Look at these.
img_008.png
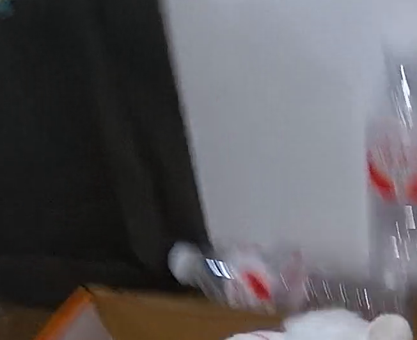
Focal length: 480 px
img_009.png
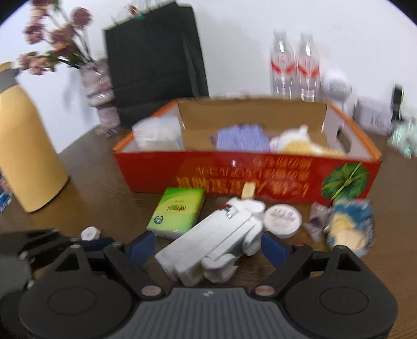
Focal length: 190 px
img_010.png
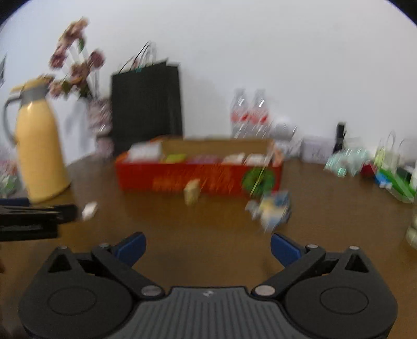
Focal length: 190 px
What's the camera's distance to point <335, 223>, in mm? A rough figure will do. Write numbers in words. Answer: Two hundred fifty-eight millimetres
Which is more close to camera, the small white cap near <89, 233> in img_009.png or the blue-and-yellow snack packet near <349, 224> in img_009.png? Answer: The blue-and-yellow snack packet
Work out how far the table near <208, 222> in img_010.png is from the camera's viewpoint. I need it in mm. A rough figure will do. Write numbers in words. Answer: Two hundred eighty-five millimetres
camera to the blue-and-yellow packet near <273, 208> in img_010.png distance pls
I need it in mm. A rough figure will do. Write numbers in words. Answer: Two hundred seventy millimetres
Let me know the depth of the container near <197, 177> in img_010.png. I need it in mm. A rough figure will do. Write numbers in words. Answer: Three hundred forty-two millimetres
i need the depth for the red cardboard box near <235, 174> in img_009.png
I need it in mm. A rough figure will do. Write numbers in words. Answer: Two hundred seven millimetres
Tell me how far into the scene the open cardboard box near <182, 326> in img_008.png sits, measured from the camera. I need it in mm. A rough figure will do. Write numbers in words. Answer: Three hundred thirty-nine millimetres
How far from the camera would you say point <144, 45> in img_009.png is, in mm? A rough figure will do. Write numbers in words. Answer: Three hundred sixty-one millimetres
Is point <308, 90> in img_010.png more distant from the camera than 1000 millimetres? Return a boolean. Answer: False
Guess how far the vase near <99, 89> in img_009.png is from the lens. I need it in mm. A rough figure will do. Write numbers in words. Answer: Four hundred fifty-nine millimetres
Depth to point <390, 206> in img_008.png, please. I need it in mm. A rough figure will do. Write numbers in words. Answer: Three hundred forty-six millimetres
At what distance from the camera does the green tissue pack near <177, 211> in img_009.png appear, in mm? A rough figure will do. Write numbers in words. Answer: Two hundred four millimetres
